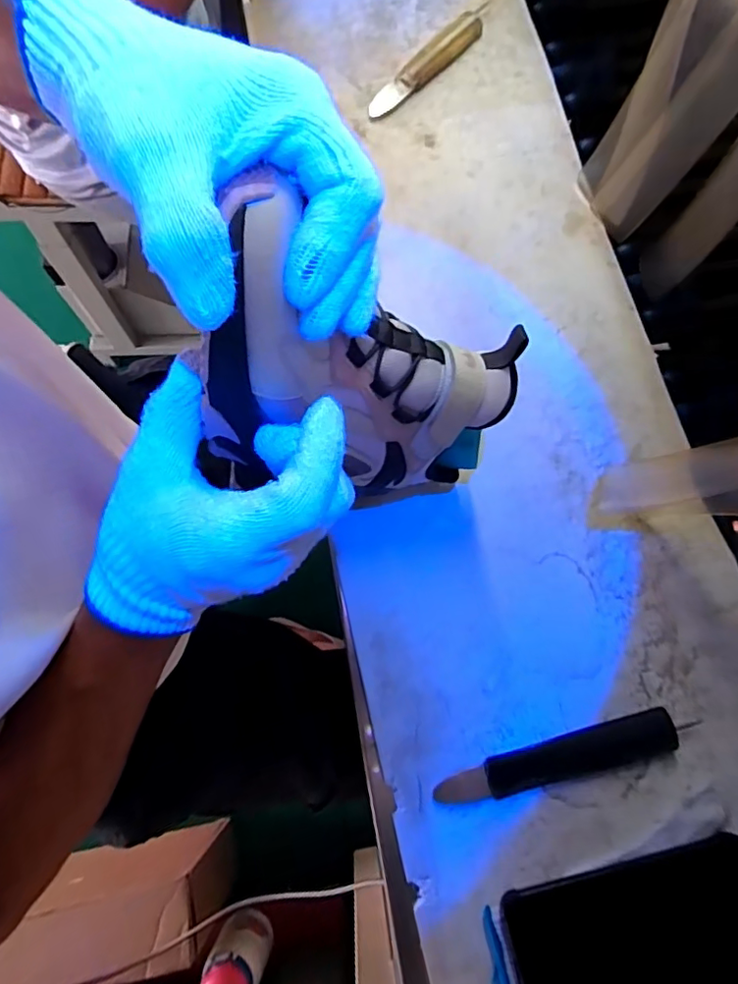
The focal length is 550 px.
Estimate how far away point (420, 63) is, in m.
0.542
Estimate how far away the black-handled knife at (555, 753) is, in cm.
37.3
